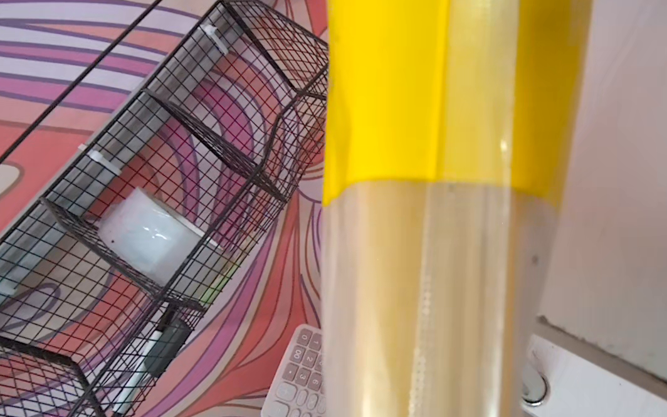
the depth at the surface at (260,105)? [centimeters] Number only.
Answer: 53.3
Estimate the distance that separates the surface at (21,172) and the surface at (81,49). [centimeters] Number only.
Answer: 11.6
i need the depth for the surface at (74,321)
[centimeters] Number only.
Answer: 47.4
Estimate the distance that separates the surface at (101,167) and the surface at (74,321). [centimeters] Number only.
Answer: 15.2
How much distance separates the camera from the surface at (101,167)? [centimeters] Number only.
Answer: 43.8
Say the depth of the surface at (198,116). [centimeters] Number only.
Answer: 49.6
